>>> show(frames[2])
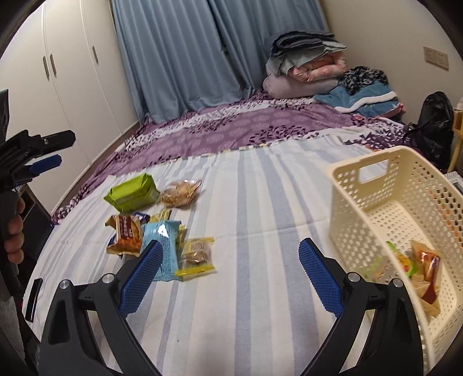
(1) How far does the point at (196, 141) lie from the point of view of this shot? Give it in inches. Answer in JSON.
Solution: {"value_in": 34.9}
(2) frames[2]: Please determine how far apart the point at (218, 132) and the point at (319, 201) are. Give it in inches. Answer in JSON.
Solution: {"value_in": 28.9}
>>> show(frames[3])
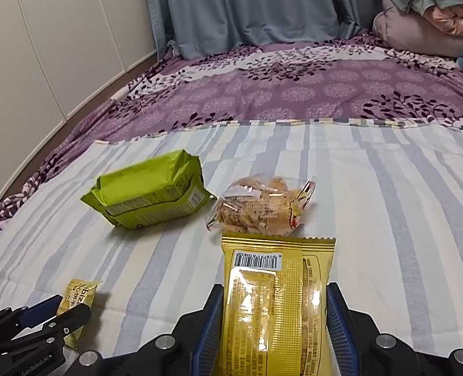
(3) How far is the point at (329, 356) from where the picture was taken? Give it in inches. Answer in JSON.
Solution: {"value_in": 3.4}
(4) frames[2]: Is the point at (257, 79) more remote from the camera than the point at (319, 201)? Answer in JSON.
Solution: {"value": true}
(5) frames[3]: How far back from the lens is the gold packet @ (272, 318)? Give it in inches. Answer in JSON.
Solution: {"value_in": 3.8}
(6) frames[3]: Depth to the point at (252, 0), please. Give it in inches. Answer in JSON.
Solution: {"value_in": 44.2}
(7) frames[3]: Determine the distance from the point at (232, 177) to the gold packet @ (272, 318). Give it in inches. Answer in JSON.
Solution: {"value_in": 11.0}
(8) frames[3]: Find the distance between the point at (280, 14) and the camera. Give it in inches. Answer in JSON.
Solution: {"value_in": 45.0}
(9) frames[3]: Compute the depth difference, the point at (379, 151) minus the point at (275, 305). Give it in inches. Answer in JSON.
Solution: {"value_in": 9.8}
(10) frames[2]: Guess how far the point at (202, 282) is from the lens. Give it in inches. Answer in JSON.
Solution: {"value_in": 8.8}
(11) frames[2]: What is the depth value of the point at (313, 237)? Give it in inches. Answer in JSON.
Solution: {"value_in": 9.3}
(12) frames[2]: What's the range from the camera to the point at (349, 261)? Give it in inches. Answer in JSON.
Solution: {"value_in": 6.6}
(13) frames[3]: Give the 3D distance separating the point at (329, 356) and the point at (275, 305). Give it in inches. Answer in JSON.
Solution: {"value_in": 1.2}
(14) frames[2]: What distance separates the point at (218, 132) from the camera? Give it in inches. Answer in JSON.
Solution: {"value_in": 35.7}
